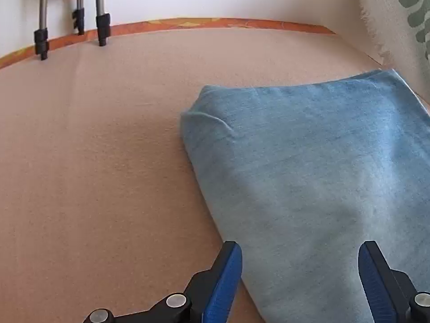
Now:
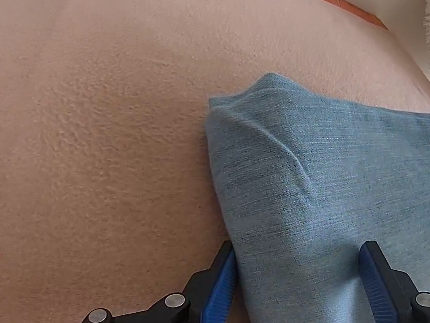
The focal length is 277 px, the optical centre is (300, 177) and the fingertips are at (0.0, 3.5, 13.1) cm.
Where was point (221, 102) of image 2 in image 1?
[184, 115]
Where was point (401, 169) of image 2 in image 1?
[315, 121]
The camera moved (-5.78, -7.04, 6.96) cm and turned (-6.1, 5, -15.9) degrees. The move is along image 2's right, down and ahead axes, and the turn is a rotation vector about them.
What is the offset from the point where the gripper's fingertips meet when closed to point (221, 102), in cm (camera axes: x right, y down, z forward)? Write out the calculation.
In image 1: (184, 115)
Lens distortion: too large to triangulate
Depth ≈ 14.5 cm
Right of the camera ≈ -4.4 cm
Down from the camera ≈ -4.2 cm
Offset = (right, down, depth) − fingertips = (-4.4, -4.2, 14.5) − (0.0, 3.5, 13.1) = (-4.4, -7.7, 1.4) cm
Is that point where the fingertips would close? no
